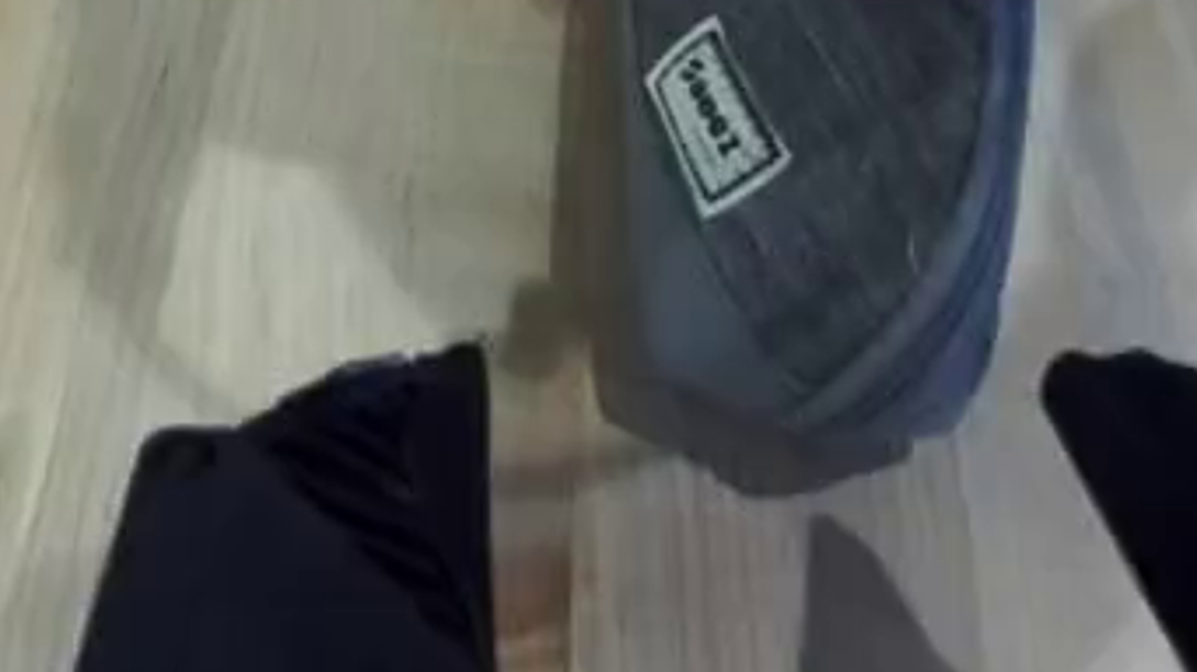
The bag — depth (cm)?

23.0 centimetres

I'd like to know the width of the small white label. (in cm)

1.7 centimetres

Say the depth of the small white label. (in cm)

25.0 centimetres

